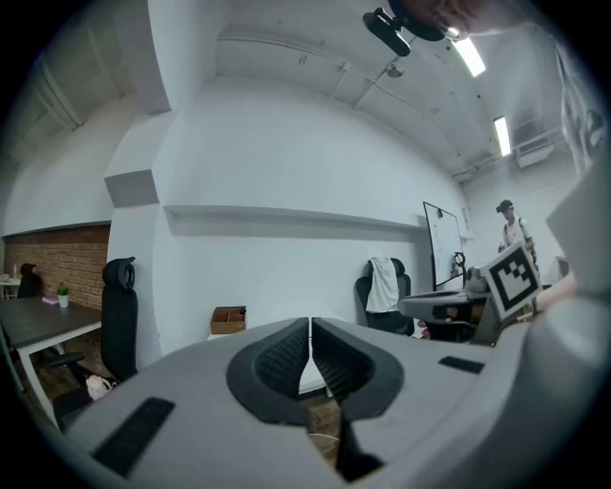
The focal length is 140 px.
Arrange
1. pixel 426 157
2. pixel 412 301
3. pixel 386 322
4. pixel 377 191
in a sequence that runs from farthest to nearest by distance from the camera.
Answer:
pixel 426 157, pixel 377 191, pixel 386 322, pixel 412 301

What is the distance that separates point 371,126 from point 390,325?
7.355ft

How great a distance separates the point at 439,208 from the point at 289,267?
2.007m

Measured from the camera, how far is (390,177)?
1347 mm

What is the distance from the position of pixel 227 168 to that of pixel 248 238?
48.3 cm

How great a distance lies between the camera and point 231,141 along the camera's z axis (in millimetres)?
830

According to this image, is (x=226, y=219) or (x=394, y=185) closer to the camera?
(x=226, y=219)

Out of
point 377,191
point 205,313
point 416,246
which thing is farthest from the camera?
point 416,246

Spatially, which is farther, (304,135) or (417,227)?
(417,227)

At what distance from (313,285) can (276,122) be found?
4.452 ft

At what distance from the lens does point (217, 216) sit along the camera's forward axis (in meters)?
0.886

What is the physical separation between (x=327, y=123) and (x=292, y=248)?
4.182 feet

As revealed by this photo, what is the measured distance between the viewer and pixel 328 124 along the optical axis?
46.42 inches

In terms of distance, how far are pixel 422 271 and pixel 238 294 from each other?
209.3 centimetres

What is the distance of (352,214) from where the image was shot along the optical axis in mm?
1064

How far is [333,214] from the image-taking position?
1.030 meters

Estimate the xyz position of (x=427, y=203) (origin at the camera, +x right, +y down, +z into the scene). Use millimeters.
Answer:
(1380, -458, 1339)

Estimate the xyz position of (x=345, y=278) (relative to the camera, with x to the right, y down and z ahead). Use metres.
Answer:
(0.317, 0.287, 1.151)

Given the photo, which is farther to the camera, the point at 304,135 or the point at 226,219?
the point at 304,135

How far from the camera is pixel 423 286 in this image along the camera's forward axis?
155.8 centimetres

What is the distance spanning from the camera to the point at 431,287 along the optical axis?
1634mm

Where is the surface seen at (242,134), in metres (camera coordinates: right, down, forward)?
(-0.480, -0.815, 0.865)

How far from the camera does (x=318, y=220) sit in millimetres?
1148
